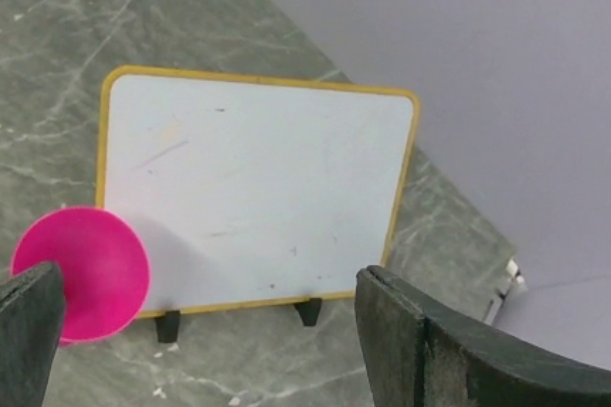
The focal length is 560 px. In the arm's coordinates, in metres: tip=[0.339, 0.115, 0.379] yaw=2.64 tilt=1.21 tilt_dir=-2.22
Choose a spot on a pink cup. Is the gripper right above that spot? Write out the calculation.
Pink cup: pixel (98, 253)
Where the gripper would land: (96, 331)
Gap right in the image: about 0.005 m
Gap up in the image: about 0.061 m
Image right, in the arm's axes = (cos(yaw), sin(yaw)) = (cos(2.64), sin(2.64)) = (-0.877, 0.481)
Image up, in the arm's axes = (-sin(yaw), cos(yaw)) = (-0.481, -0.877)
Move = gap right * image right + gap up * image up = 0.005 * (-0.877, 0.481) + 0.061 * (-0.481, -0.877) = (-0.034, -0.051) m
Target = tip + move = (0.339, 0.115) + (-0.034, -0.051) = (0.305, 0.064) m
Distance to move = sqrt((-0.034)^2 + (-0.051)^2) = 0.061 m
Lined up (within 0.02 m)? 0.061 >= 0.02, so no
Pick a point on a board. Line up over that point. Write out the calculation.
Board: pixel (255, 186)
Where the gripper would land: (96, 331)
Gap right in the image: about 0.137 m
Gap up in the image: about 0.135 m
Image right, in the arm's axes = (cos(yaw), sin(yaw)) = (cos(2.64), sin(2.64)) = (-0.877, 0.481)
Image up, in the arm's axes = (-sin(yaw), cos(yaw)) = (-0.481, -0.877)
Move = gap right * image right + gap up * image up = 0.137 * (-0.877, 0.481) + 0.135 * (-0.481, -0.877) = (-0.185, -0.052) m
Target = tip + move = (0.339, 0.115) + (-0.185, -0.052) = (0.154, 0.063) m
Distance to move = sqrt((-0.185)^2 + (-0.052)^2) = 0.192 m
Lined up already (within 0.02 m)? 0.192 >= 0.02, so no
